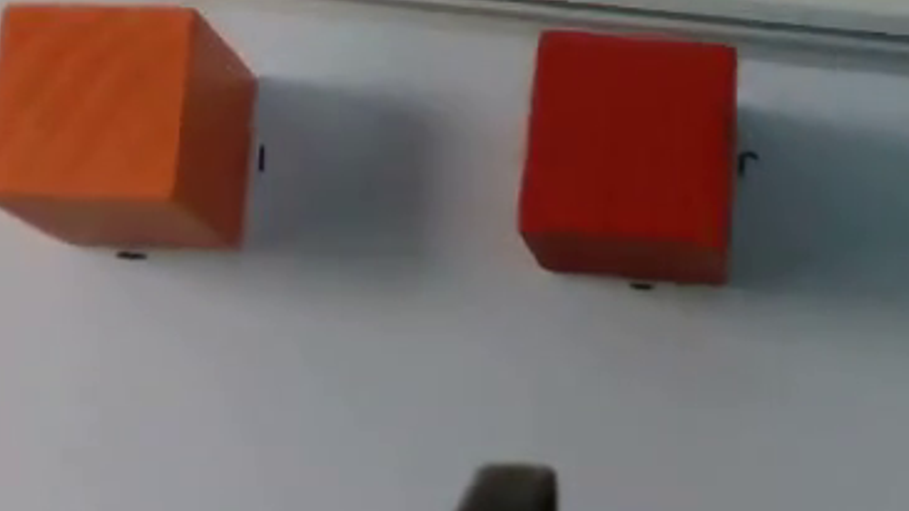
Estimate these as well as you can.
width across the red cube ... 4.9 cm
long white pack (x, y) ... not found
